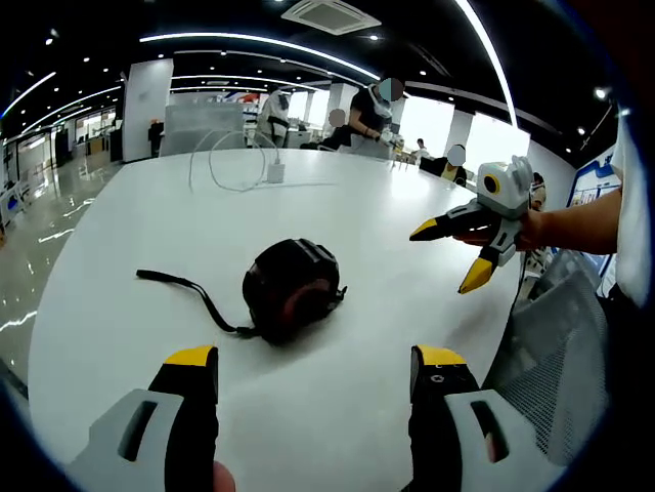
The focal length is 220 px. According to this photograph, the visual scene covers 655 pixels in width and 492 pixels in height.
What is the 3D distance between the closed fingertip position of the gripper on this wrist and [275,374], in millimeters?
85

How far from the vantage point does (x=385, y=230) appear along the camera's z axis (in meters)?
0.45

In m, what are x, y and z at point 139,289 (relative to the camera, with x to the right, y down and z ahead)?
(-0.225, 0.049, 0.195)

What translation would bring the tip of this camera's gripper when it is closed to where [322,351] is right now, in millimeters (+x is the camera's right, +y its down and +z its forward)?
(-2, 41, 81)

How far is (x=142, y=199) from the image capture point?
1.264 feet

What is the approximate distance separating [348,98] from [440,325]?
6.57 metres

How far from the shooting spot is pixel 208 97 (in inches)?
169.21

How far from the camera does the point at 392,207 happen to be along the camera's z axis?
1.938ft

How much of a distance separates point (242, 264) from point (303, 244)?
0.14 m

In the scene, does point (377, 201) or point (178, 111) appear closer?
point (377, 201)

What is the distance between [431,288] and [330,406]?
0.782 ft

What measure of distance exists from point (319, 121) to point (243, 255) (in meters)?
6.44

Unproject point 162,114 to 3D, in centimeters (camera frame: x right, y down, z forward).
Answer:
(-379.2, -321.4, 333.5)

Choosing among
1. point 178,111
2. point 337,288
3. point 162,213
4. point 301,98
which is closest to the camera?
point 337,288

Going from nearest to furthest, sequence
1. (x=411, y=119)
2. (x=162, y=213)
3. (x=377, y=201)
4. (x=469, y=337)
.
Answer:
(x=469, y=337) → (x=162, y=213) → (x=377, y=201) → (x=411, y=119)

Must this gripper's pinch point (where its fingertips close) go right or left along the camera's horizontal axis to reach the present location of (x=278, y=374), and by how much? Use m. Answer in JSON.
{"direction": "left", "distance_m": 0.041}

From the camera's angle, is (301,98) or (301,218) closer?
(301,218)

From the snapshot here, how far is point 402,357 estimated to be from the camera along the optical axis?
0.658ft

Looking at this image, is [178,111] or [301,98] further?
[301,98]

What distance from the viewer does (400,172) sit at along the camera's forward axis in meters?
1.23

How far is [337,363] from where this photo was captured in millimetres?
187

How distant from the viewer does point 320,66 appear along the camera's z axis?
3865 mm

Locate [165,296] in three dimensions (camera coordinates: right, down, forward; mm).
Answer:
(-180, 54, 199)

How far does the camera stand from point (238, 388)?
5.75 inches

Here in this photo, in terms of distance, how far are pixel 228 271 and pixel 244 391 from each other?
0.519 feet

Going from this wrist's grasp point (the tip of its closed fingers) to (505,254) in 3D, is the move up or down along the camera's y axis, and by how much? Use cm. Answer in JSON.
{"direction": "up", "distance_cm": 5.2}

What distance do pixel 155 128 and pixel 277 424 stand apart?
17.703ft
